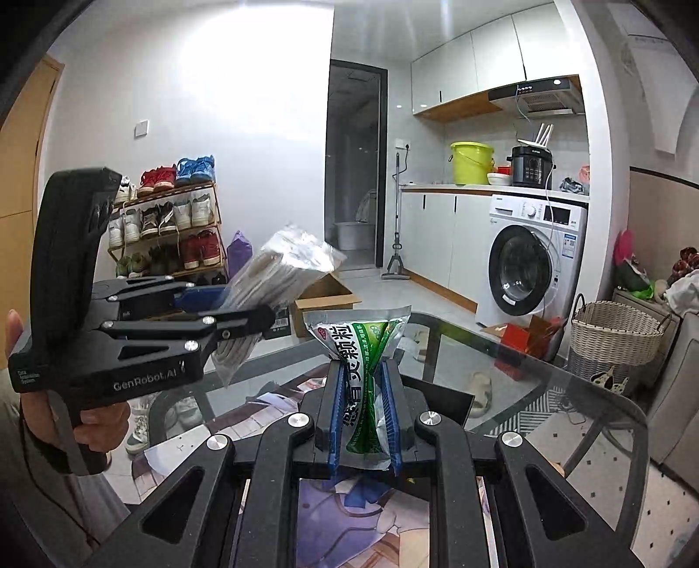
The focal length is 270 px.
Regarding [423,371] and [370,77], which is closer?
[423,371]

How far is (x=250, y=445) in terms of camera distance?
71mm

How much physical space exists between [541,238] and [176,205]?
179.9 centimetres

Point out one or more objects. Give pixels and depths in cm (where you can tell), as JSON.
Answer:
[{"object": "shoe rack", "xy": [198, 230], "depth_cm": 115.0}, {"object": "green-and-white sachet", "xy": [362, 345], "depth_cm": 12.2}, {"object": "glass table", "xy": [546, 393]}]

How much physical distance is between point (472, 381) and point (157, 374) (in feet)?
1.664

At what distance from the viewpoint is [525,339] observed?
1.003m

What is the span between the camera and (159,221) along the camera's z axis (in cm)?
102.4

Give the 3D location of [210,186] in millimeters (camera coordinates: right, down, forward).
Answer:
(-748, -576, 1081)

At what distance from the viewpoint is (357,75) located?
185.0cm

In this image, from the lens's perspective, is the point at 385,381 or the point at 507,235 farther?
the point at 507,235

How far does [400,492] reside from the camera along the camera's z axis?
236 millimetres

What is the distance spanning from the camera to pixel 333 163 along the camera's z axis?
217.8 centimetres

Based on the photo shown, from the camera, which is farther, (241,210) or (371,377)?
(241,210)

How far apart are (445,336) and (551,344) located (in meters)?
0.890

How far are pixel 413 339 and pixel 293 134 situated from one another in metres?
1.387

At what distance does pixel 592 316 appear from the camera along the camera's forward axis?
85.9cm

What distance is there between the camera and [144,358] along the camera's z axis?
87 millimetres

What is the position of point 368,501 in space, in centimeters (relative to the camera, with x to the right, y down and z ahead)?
(0.6, 20.8, 22.5)
